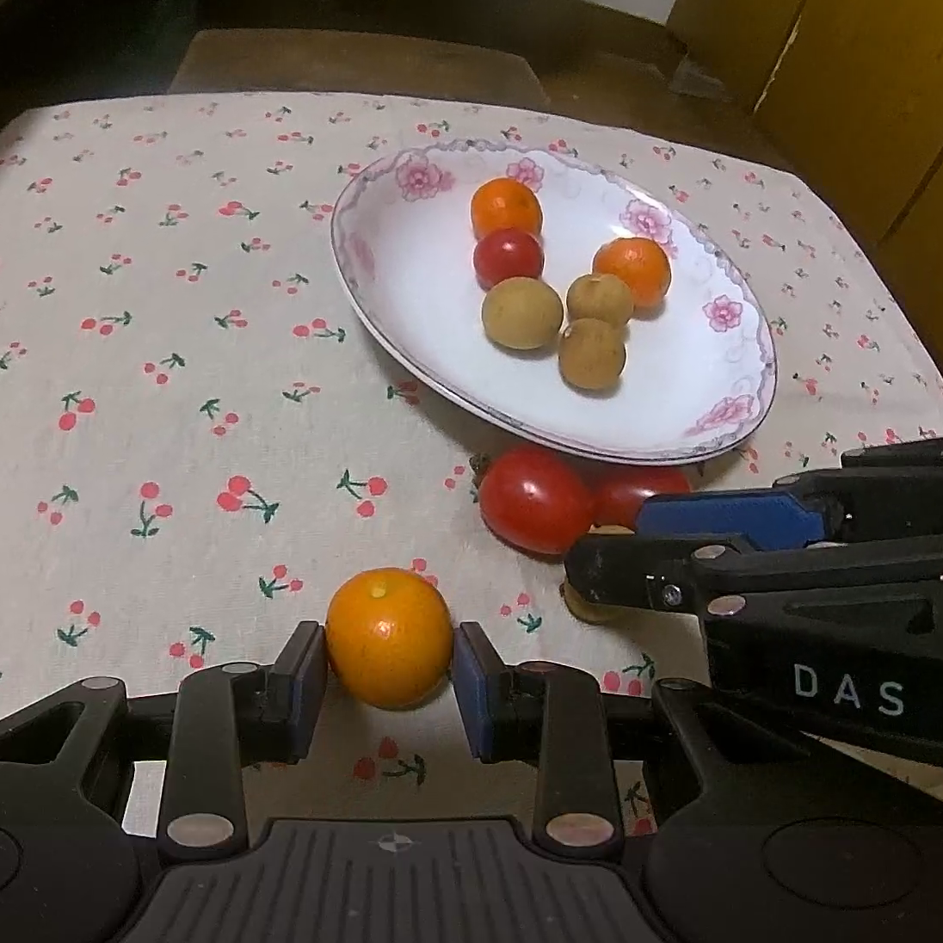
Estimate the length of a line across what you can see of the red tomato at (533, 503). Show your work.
True size: about 3.0 cm
Edges: (500, 537), (571, 466)
Size in the image = sqrt((571 - 500)^2 + (537 - 466)^2) = 100 px
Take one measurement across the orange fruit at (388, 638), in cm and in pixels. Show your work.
True size: about 3.5 cm
Edges: (388, 568), (388, 708)
Size in the image = 708 - 568 = 140 px
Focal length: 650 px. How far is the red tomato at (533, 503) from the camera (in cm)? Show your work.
Depth = focal length * true size / size in the image = 650 * 3.0 / 100 = 19.5 cm
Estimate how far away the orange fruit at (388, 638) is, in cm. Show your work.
Depth = focal length * true size / size in the image = 650 * 3.5 / 140 = 16.2 cm
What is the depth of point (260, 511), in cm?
19.4
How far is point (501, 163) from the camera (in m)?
0.278
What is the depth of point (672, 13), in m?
1.077
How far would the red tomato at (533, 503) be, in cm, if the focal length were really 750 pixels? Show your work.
Depth = focal length * true size / size in the image = 750 * 3.0 / 100 = 22.5 cm
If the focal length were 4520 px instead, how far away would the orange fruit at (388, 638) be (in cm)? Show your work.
Depth = focal length * true size / size in the image = 4520 * 3.5 / 140 = 113.0 cm
